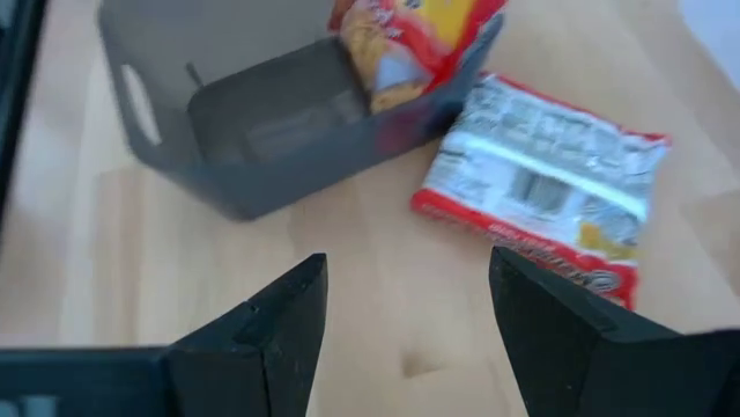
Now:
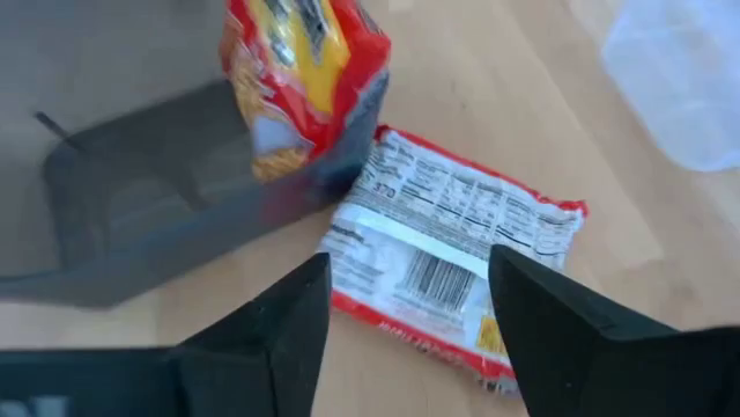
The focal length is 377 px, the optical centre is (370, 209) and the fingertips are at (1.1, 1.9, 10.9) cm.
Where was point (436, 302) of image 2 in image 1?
[538, 209]
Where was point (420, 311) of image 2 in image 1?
[524, 215]
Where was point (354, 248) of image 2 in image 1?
[464, 166]
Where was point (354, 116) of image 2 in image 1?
[471, 50]
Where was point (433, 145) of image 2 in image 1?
[525, 87]
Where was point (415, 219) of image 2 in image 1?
[515, 144]
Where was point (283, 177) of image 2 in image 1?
[399, 109]
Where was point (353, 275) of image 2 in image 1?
[464, 188]
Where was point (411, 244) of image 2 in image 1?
[514, 164]
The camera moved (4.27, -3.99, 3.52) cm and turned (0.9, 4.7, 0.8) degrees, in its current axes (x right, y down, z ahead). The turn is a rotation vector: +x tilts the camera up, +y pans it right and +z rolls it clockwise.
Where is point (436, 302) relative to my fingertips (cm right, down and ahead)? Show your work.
Same point in image 1: (538, 209)
Lens distortion: small
With the camera's turn undone = (538, 209) rotated by (-0.9, -4.7, -0.8) degrees = (502, 213)
Shift in y = 213 - 302 = -89 px
Pixels from centre = 213 - 209 = 4 px
Depth = (focal length * move down - pixels from centre * move ahead) / shift = (377 * (-3.99) - 4 * 3.52) / (-89) = (-1504.23 - 14.08) / (-89) = -1518.31 / (-89) = 17.1 cm
Right of the camera = (x - centre x) * depth / focal length = (436 - 370) * 17.1 / 377 = 3.0 cm
Down from the camera = (y - centre y) * depth / focal length = (302 - 209) * 17.1 / 377 = 4.2 cm
Offset = (right, down, depth) - fingertips = (3.0, 4.2, 17.1) - (1.1, 1.9, 10.9) = (1.9, 2.3, 6.2) cm
Between the fingers? no
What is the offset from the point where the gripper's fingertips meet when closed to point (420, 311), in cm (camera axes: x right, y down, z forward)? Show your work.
Same point in image 1: (524, 215)
Lens distortion: small
With the camera's turn undone = (524, 215) rotated by (-0.9, -4.7, -0.8) degrees = (489, 219)
Shift in y = 219 - 311 = -92 px
Pixels from centre = 219 - 209 = 10 px
Depth = (focal length * move down - pixels from centre * move ahead) / shift = (377 * (-3.99) - 10 * 3.52) / (-92) = (-1504.23 - 35.2) / (-92) = -1539.43 / (-92) = 16.7 cm
Right of the camera = (x - centre x) * depth / focal length = (420 - 370) * 16.7 / 377 = 2.2 cm
Down from the camera = (y - centre y) * depth / focal length = (311 - 209) * 16.7 / 377 = 4.5 cm
Offset = (right, down, depth) - fingertips = (2.2, 4.5, 16.7) - (1.1, 1.9, 10.9) = (1.1, 2.6, 5.8) cm
Between the fingers? no
